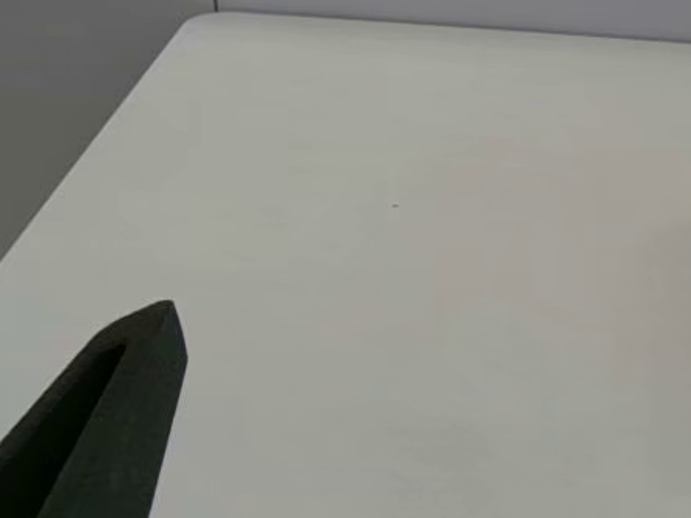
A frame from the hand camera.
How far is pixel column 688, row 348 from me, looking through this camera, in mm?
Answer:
About 425 millimeters.
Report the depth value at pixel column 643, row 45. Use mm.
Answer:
It's roughly 702 millimeters from the lens.
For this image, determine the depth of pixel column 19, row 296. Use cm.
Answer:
I'd estimate 46.7 centimeters.
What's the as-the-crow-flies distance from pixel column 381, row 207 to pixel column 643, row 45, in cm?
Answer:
approx 29.0 centimeters
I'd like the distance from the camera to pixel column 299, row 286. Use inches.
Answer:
Estimated at 18.4 inches.
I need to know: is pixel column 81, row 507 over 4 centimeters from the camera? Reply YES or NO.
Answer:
YES
